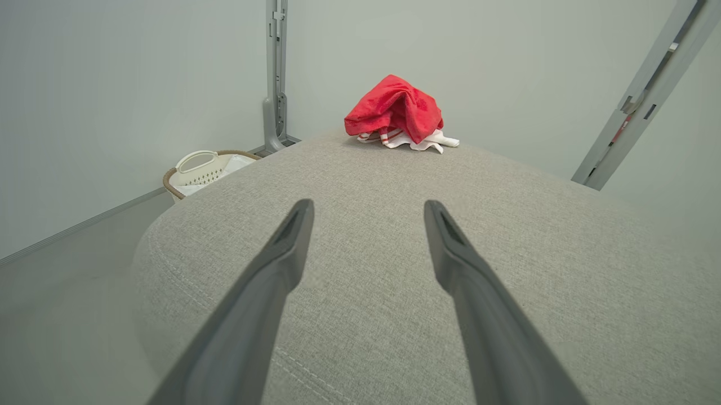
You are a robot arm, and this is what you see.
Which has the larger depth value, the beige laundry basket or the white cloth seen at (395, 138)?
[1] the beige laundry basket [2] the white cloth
[1] the beige laundry basket
